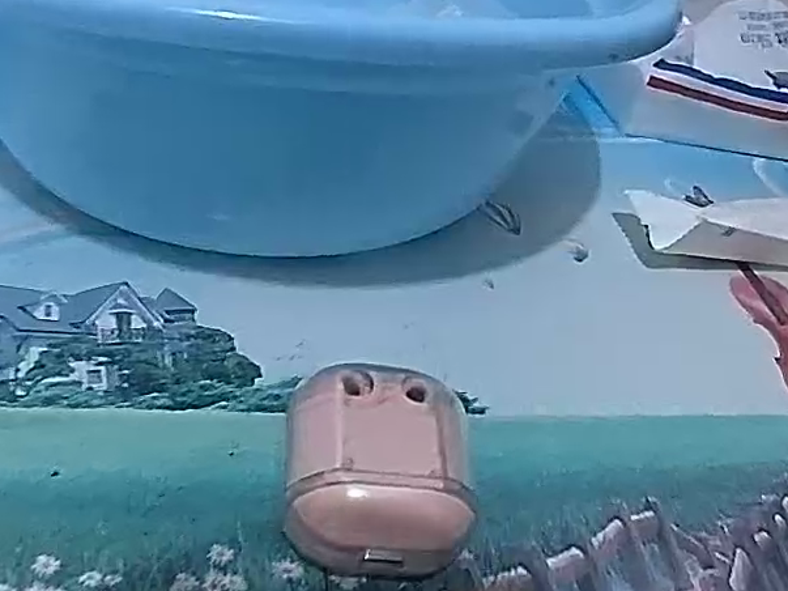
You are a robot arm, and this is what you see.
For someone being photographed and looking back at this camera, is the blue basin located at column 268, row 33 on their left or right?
right
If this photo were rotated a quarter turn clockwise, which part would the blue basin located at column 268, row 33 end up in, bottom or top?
top
